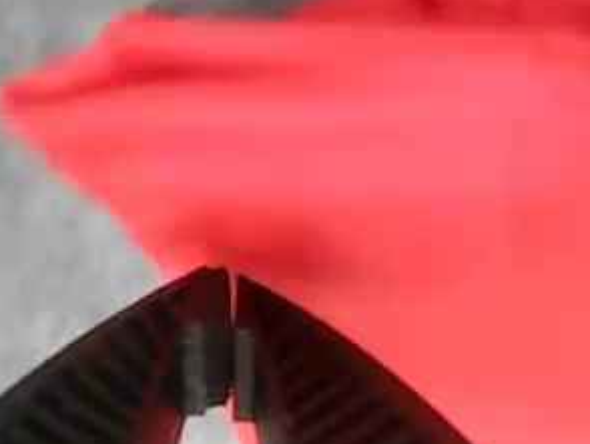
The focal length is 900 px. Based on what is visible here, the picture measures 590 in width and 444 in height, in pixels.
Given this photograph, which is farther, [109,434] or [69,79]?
[69,79]

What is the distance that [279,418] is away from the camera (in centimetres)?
10.3

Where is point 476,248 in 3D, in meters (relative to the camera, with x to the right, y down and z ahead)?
(0.027, 0.004, 0.136)

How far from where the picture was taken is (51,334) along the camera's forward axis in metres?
0.171

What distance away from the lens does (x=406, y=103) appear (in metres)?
0.117

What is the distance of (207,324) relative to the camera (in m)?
0.120

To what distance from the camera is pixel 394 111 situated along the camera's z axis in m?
0.118

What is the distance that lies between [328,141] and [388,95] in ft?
0.036

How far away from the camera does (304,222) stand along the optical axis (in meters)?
0.134

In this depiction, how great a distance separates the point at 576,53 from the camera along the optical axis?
109 mm

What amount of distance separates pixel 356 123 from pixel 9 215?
0.210 feet

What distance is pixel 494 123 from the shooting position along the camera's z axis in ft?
0.390

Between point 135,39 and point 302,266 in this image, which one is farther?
point 302,266

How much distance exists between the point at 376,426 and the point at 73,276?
7.6 centimetres

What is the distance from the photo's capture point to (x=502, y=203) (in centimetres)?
12.9

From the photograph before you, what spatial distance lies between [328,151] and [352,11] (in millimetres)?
21

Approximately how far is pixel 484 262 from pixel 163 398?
5.5cm

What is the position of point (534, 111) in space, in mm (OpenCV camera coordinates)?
(31, -14, 116)

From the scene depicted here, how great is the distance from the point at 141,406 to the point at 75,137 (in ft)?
0.141

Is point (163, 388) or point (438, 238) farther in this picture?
point (438, 238)

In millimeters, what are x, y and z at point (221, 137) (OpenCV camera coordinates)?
(-10, -12, 123)
